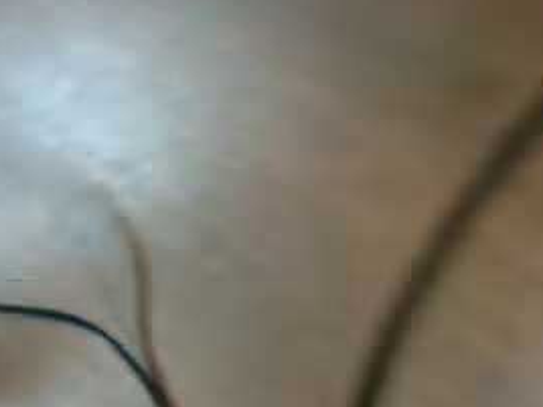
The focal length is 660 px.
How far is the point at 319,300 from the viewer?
15.9 cm

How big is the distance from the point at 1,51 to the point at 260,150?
93 millimetres

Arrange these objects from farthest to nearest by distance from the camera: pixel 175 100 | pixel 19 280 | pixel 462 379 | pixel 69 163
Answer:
pixel 19 280
pixel 69 163
pixel 175 100
pixel 462 379

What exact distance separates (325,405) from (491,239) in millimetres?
64

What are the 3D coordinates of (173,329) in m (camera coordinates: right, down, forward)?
(-0.029, 0.037, 0.189)

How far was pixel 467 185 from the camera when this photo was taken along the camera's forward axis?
0.13 meters

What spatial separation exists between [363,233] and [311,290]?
0.071 feet

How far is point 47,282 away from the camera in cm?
21.6

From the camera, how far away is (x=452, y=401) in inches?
5.73

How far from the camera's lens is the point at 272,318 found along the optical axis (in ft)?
0.55

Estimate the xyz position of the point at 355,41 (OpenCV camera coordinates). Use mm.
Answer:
(17, -33, 137)

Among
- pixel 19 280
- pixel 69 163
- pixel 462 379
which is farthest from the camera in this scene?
pixel 19 280

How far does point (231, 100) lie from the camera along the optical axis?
0.515 feet

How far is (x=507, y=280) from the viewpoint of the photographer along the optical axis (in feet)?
0.43

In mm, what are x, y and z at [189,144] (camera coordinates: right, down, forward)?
(-21, -15, 168)

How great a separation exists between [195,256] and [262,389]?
4.1cm

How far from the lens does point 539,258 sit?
0.13m

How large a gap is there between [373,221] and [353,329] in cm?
2.8

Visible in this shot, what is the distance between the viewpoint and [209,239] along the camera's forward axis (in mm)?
173

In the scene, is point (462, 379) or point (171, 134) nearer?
point (462, 379)

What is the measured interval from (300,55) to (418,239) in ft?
0.15

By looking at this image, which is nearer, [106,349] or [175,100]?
[175,100]

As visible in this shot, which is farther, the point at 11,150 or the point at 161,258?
the point at 11,150
